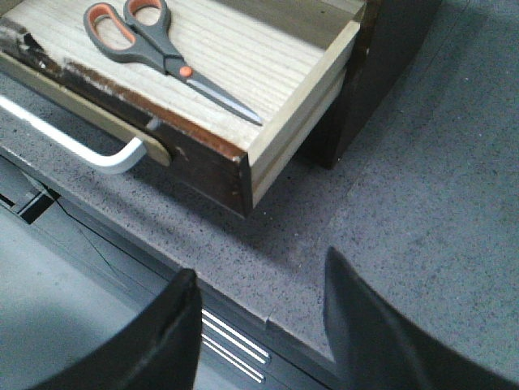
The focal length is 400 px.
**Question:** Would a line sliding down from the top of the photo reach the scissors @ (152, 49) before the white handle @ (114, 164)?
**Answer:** yes

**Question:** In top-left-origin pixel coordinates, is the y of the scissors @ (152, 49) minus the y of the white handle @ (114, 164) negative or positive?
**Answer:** negative

